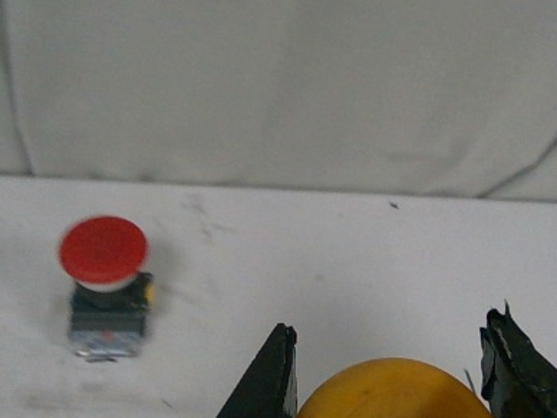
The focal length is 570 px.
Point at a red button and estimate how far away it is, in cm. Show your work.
Location: (105, 249)
Edges: (59, 249), (147, 249)
Apparent span = 147 - 59 = 88 px
Real span: about 3.7 cm
Distance from the camera = focal length * real span / apparent span = 570 * 3.7 / 88 = 24.0 cm
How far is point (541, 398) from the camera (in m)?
0.077
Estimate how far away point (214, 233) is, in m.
0.366
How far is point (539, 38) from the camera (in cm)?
31.3
